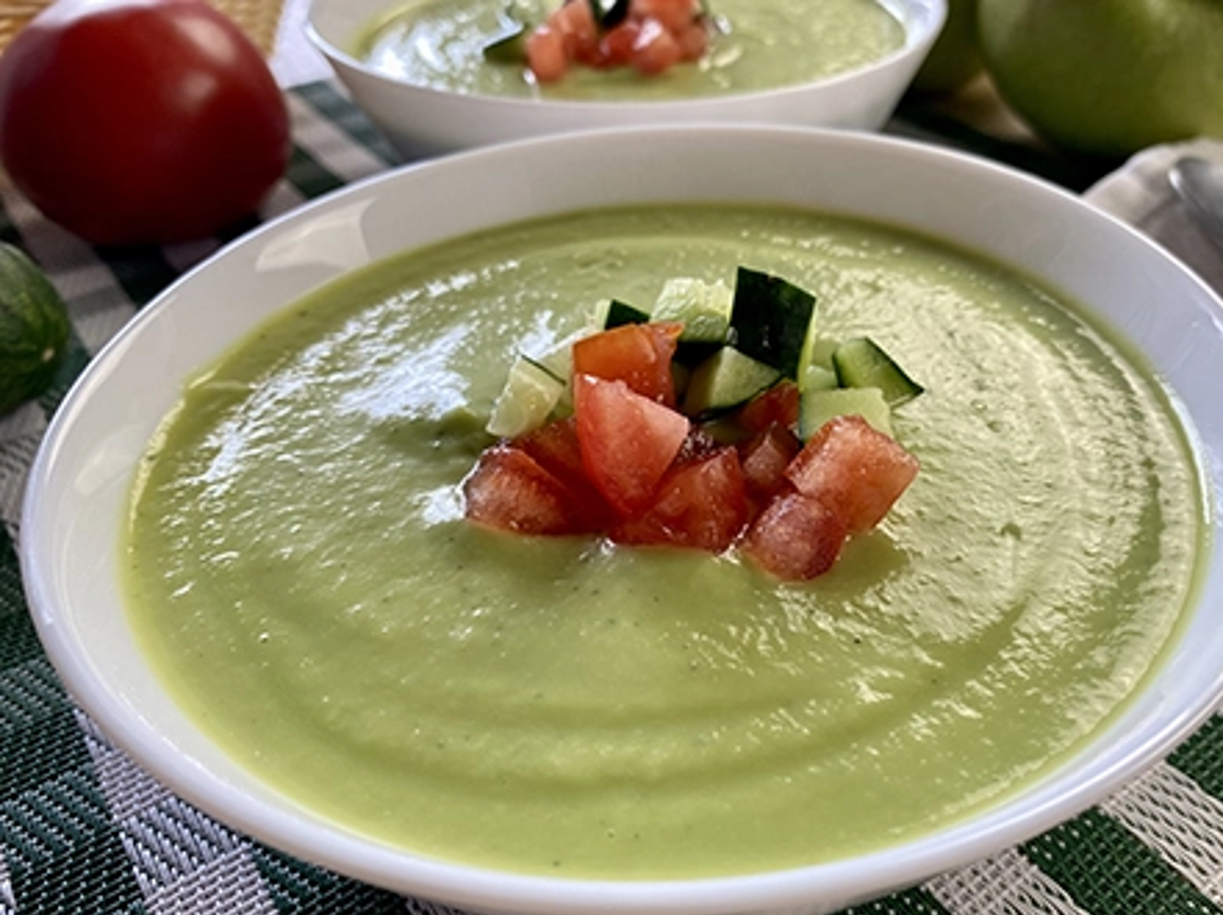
How far off is the diced cucumber at pixel [772, 320] from whoever took this picture, in cm? Tell me briefly.
Answer:
The range from the camera to the diced cucumber at pixel [772, 320] is 26 centimetres.
The diced tomato at pixel [625, 442] less wide than 2.7 centimetres?
Answer:
Yes
Can you tell how far the diced tomato at pixel [625, 442] is from the camera, in cm? Tell me briefly.
Answer:
The diced tomato at pixel [625, 442] sits 25 centimetres from the camera.
